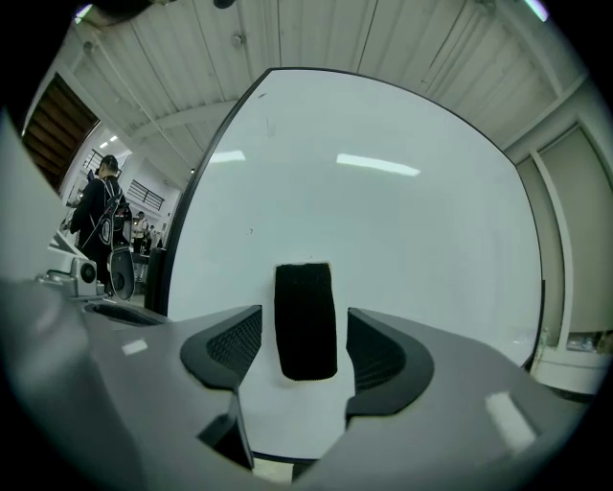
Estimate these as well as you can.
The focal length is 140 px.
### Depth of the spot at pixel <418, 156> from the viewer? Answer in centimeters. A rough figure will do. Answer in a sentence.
The spot at pixel <418, 156> is at a depth of 19 cm.

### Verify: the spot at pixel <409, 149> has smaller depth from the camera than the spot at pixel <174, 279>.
No

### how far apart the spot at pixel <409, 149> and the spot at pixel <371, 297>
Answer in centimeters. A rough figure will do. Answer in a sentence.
As the crow flies, the spot at pixel <409, 149> to the spot at pixel <371, 297> is 25 cm.

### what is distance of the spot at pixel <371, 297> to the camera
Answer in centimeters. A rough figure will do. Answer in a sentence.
From where the picture was taken, the spot at pixel <371, 297> is about 14 cm away.

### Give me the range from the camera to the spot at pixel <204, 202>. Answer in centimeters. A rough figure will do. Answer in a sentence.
In this image, the depth of the spot at pixel <204, 202> is roughly 16 cm.

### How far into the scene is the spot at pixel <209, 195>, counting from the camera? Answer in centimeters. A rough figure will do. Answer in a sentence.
From where the picture was taken, the spot at pixel <209, 195> is about 17 cm away.

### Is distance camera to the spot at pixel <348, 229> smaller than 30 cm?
Yes

